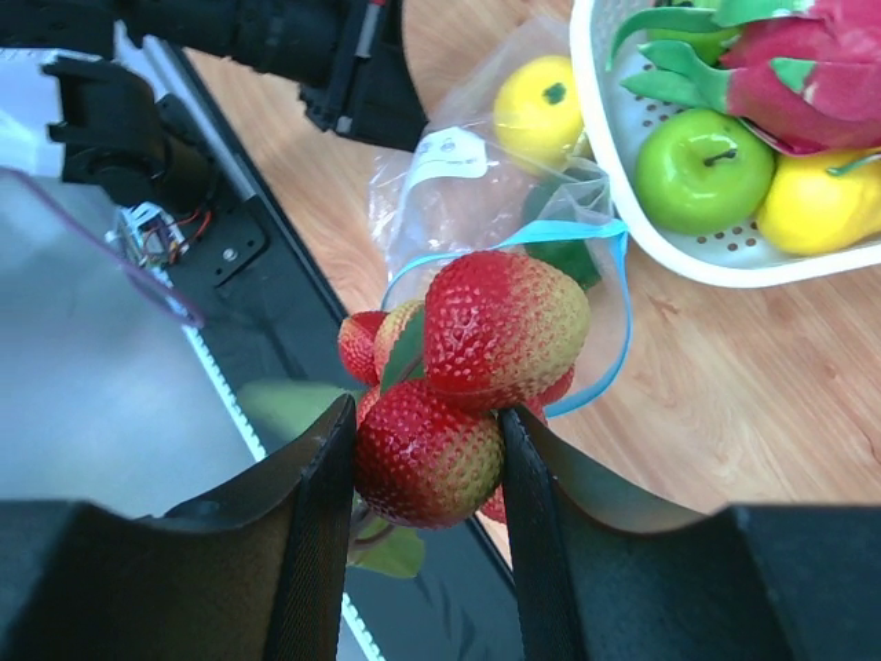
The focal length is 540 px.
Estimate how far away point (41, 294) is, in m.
0.553
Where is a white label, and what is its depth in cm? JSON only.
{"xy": [450, 152], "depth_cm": 32.4}
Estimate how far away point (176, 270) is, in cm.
50.3
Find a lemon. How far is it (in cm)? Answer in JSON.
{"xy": [537, 109], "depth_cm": 35.2}
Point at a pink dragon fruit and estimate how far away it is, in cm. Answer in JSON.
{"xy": [800, 75], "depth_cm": 24.9}
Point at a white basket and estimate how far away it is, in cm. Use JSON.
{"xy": [735, 258], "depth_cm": 36.7}
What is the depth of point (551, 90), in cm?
35.1
